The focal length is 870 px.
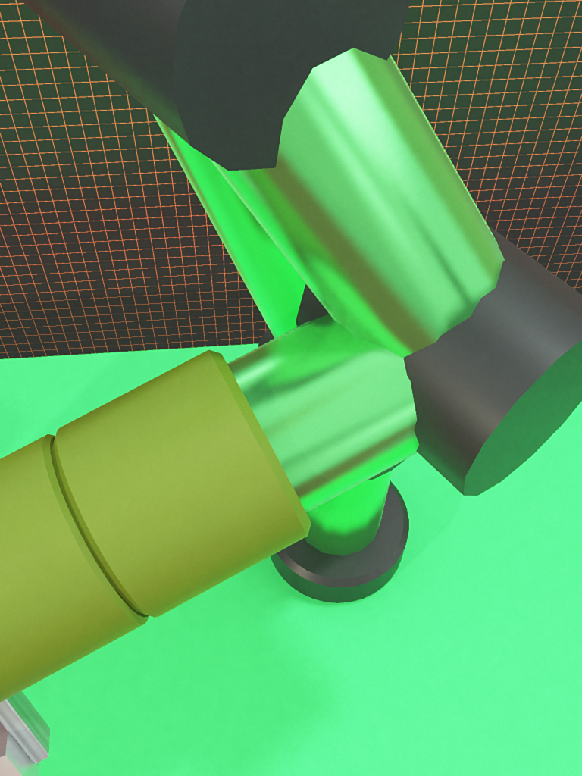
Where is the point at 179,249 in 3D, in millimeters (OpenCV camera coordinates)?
(-104, -129, 813)

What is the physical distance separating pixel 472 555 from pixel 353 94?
17.22 inches

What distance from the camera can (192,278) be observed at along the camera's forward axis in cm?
84.7

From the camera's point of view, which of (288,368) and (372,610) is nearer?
(288,368)

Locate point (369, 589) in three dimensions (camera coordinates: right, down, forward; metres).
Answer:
(0.050, 0.130, 0.560)

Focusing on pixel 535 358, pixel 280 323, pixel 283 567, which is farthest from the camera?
pixel 283 567

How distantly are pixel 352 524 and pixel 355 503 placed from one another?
0.091ft

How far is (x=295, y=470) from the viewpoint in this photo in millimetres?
259

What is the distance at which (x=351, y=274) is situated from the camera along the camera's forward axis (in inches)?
9.39

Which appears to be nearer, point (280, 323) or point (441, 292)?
point (441, 292)

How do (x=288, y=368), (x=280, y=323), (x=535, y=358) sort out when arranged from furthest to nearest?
1. (x=280, y=323)
2. (x=288, y=368)
3. (x=535, y=358)

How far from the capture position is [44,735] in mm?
298

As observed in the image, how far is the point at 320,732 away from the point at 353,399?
33.6cm

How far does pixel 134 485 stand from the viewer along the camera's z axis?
248 mm

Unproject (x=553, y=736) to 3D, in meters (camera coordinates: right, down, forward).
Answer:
(0.158, 0.210, 0.525)

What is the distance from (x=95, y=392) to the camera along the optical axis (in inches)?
26.06

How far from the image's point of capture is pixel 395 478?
24.56 inches

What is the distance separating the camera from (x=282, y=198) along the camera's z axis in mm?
223

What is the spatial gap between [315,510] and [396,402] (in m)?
0.263

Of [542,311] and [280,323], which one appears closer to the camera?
[542,311]

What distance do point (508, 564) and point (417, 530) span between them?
64 millimetres

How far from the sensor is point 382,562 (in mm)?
550

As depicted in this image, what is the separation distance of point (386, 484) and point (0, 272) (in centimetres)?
48.5
